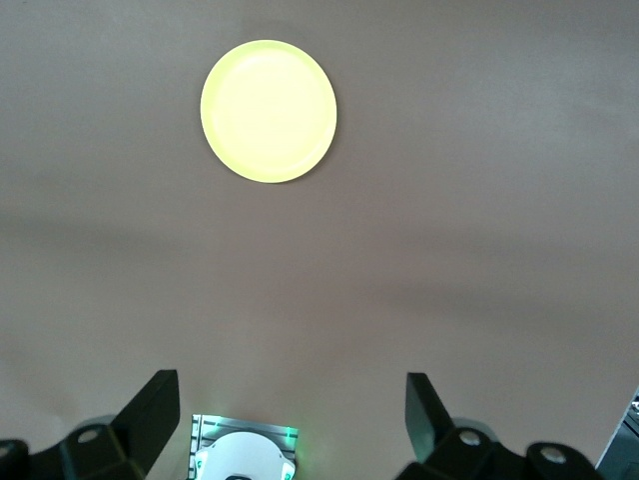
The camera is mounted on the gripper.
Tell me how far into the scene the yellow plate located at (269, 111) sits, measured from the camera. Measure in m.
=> 0.536 m.
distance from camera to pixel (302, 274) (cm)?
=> 61.5 cm.
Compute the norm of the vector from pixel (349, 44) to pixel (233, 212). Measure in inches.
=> 11.3 in.
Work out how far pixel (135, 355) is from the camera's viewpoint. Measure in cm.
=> 66.4 cm.
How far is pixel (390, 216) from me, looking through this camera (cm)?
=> 58.6 cm.
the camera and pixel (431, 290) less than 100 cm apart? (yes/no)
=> Yes.
